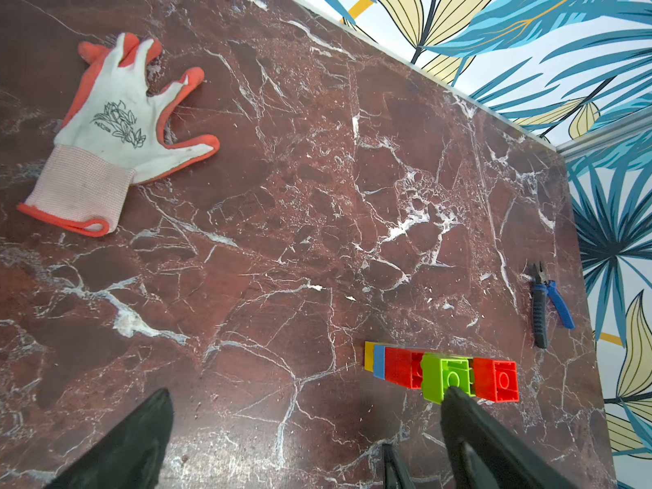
Is the spot at (476, 289) nearer the camera than the spot at (620, 316) is?
[A] No
[B] Yes
B
Camera-to-spot at (362, 434) range?
[A] 33.9 cm
[B] 14.1 cm
[C] 9.0 cm
[D] 21.8 cm
A
Let me know the depth of the spot at (612, 262).
[A] 326.7 cm
[B] 713.5 cm
[C] 68.5 cm
[D] 149.5 cm
C
Say the depth of the spot at (401, 55).
[A] 54.3 cm
[B] 31.4 cm
[C] 93.7 cm
[D] 18.2 cm
A
How far from the camera would you say the spot at (513, 190) is?
[A] 61.1 cm
[B] 33.6 cm
A
